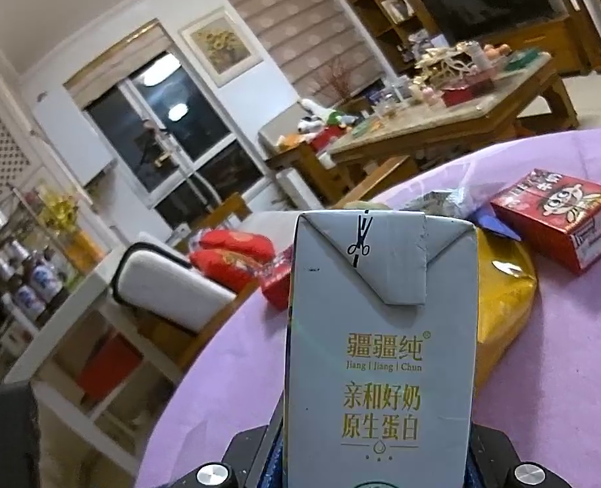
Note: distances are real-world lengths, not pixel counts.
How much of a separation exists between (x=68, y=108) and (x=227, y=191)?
1.702 metres

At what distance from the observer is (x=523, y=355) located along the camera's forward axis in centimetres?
19.0

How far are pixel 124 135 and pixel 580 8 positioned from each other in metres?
3.951

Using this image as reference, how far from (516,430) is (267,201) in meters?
3.746

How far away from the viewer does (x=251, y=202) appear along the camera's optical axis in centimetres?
384.0

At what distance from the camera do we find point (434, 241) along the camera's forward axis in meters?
0.086

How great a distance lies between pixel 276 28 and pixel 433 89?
243.8 centimetres

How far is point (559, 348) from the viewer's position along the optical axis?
17.7 cm

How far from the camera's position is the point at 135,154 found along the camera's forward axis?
347.0cm

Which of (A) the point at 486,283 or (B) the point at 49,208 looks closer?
(A) the point at 486,283

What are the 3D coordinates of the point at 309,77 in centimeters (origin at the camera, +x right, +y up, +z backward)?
(3.9, 171.9, -396.4)

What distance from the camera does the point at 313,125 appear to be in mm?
3492

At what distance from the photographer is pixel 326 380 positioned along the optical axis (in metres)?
0.083

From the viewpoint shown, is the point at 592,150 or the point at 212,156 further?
the point at 212,156

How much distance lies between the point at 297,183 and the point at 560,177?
309.5 cm

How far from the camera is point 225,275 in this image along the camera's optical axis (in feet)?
4.126

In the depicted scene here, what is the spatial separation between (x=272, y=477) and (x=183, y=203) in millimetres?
3713

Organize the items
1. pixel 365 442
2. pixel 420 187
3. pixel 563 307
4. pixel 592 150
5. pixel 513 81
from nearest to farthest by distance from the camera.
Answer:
pixel 365 442 < pixel 563 307 < pixel 592 150 < pixel 420 187 < pixel 513 81

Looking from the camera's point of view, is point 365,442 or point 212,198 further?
point 212,198

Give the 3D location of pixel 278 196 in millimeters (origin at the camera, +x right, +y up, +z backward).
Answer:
(-214, 449, -3828)

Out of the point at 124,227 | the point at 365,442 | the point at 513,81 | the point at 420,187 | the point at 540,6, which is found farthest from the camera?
the point at 124,227

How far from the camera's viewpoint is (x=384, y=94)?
8.326 feet

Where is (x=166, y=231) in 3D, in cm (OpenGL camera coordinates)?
(-119.6, 13.8, -352.3)
